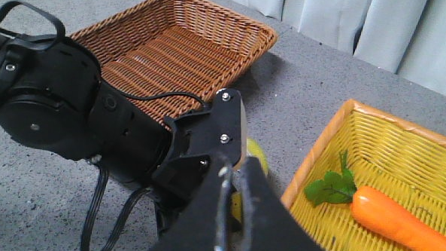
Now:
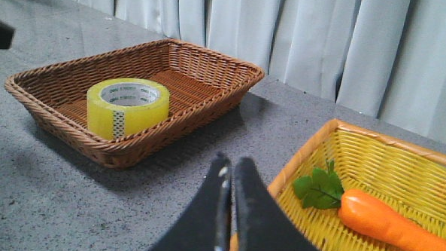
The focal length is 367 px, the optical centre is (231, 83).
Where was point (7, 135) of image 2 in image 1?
hidden
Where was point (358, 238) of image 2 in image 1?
[367, 233]
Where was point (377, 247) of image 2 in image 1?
[385, 243]
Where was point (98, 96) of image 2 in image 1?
hidden
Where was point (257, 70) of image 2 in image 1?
[269, 33]
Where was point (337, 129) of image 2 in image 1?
[353, 110]
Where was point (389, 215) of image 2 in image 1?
[400, 217]
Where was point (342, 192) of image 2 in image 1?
[354, 190]
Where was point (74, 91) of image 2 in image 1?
hidden
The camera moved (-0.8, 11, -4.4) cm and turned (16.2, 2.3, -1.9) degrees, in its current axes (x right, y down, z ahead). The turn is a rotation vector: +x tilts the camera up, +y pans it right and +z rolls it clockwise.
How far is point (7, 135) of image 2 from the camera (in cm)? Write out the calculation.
Same point in image 1: hidden, so can't triangulate
Depth ≈ 49.5 cm
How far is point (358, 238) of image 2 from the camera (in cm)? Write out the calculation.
Same point in image 1: (367, 233)
Lens distortion: small
With the camera's turn undone = (367, 233) rotated by (-16.2, -2.3, 1.9) degrees = (366, 376)
Disparity in y = 376 - 238 = 138 px
Pixels from centre = 376 - 83 = 293 px
Depth = (focal length × move down - pixels from centre × move ahead) / disparity = (367 × 11 - 293 × (-4.4)) / 138 = (4037 - (-1289.2)) / 138 = 5326.2 / 138 = 38.6 cm
